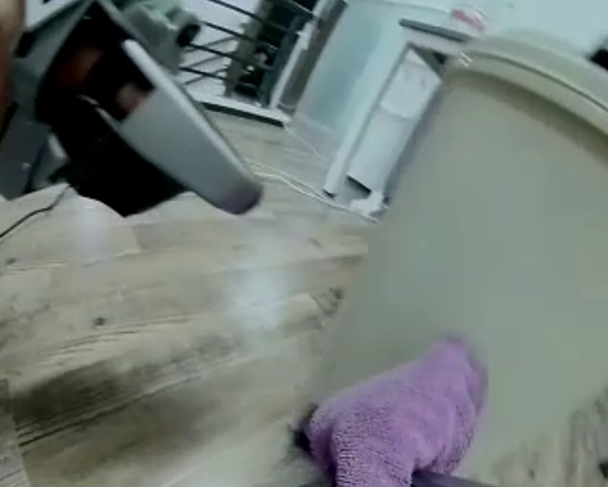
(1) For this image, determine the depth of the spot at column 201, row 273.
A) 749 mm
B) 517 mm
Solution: B
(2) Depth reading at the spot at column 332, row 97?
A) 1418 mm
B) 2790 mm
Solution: B
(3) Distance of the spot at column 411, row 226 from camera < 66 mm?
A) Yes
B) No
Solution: B
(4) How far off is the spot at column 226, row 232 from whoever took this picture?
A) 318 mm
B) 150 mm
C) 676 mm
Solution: C
